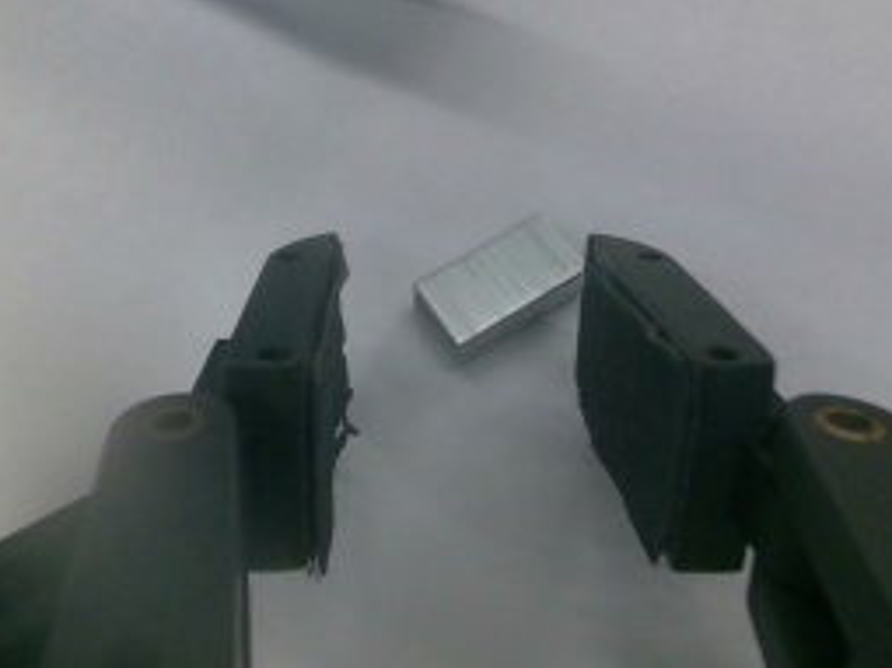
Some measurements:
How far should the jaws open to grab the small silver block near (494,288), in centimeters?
Roughly 1.4 centimeters.
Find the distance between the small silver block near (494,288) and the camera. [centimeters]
Roughly 11.9 centimeters.
